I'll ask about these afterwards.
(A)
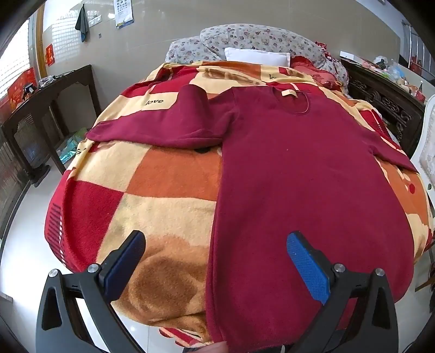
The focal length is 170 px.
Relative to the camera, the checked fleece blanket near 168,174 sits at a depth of 9 inches.
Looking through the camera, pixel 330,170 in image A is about 9 inches away.
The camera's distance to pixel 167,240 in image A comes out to 7 inches.
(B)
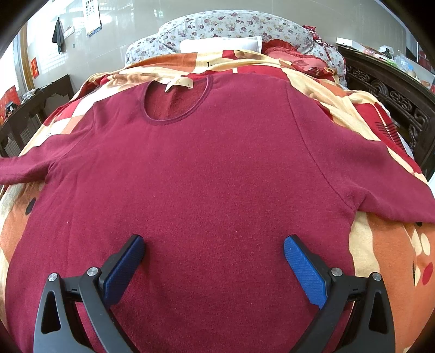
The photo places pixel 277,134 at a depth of 6 inches.
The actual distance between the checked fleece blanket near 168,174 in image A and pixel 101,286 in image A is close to 8 inches.
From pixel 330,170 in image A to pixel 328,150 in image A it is 2 inches.
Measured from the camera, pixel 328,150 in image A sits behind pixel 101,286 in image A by 8 inches.
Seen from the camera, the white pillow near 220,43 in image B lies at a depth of 23 inches.
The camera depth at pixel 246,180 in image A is 9 inches.
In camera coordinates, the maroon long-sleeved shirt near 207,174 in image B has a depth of 5 inches.
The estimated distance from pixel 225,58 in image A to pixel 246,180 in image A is 39 inches.
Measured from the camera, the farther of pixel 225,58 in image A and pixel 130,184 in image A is pixel 225,58 in image A.
